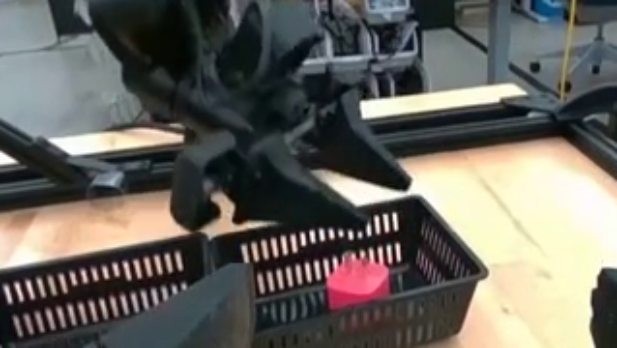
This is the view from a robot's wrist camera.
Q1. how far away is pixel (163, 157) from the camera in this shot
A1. About 25in.

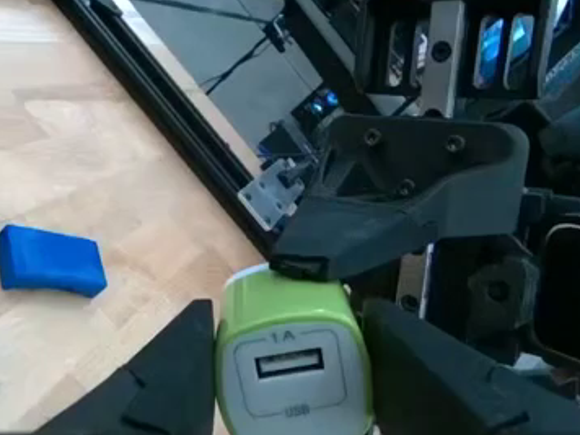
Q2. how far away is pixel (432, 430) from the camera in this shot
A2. About 3in.

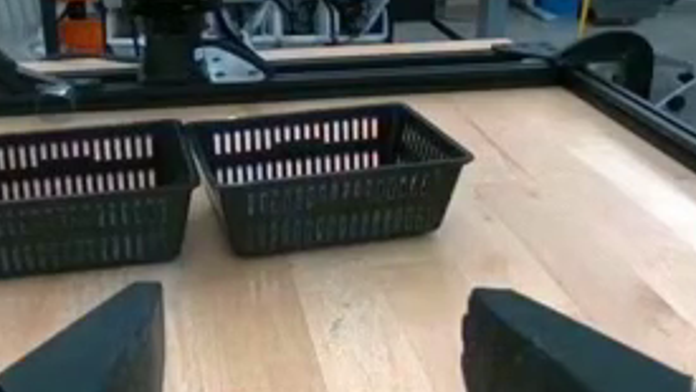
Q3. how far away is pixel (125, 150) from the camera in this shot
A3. About 20in.

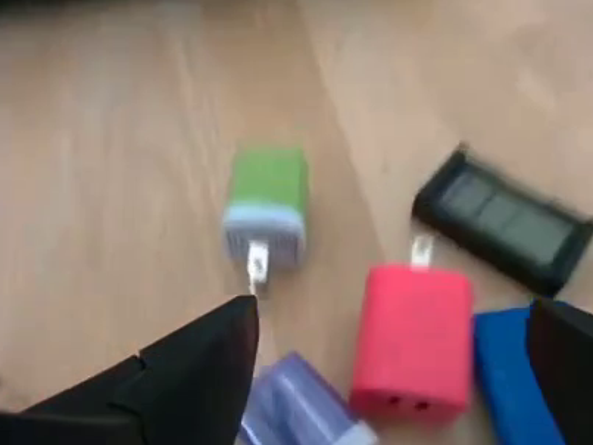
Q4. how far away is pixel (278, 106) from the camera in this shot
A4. About 9in.

